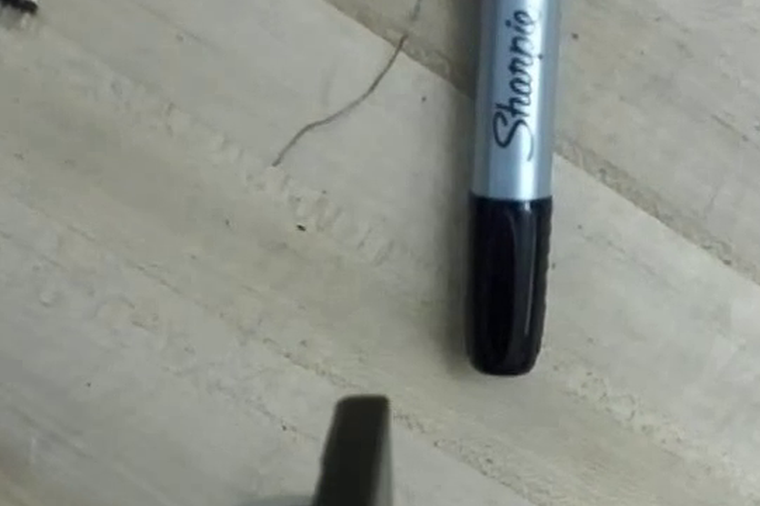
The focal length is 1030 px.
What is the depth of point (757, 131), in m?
0.285
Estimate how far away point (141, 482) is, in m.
0.311
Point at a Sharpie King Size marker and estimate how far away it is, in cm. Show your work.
Pixel: (519, 103)
Opposite edges: (476, 101), (552, 104)
Size in the image = √((552 - 476)² + (104 - 101)²) = 76 px
True size ≈ 1.9 cm
Distance = focal length × true size / size in the image = 1030 × 1.9 / 76 = 25.8 cm
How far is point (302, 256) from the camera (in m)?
0.293
